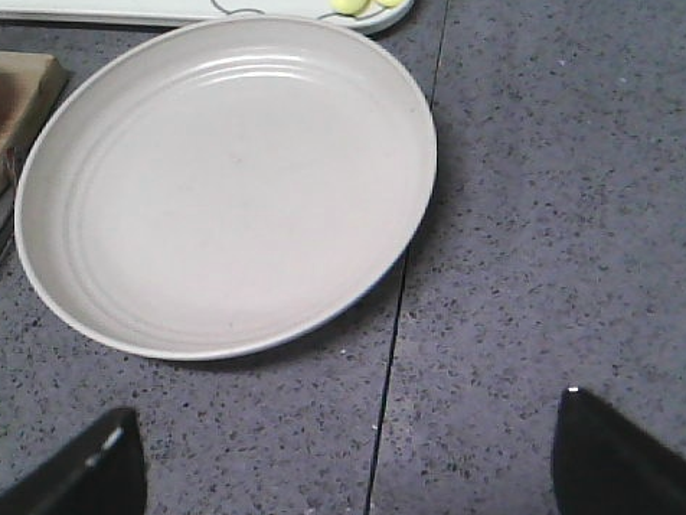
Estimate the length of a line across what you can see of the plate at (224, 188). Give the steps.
Real size ≈ 19.0 cm
Edges: (32, 284), (418, 90)
Size in the image = √((418 - 32)² + (284 - 90)²) = 432 px
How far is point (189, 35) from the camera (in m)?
0.379
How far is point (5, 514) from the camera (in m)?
0.082
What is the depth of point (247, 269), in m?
0.319
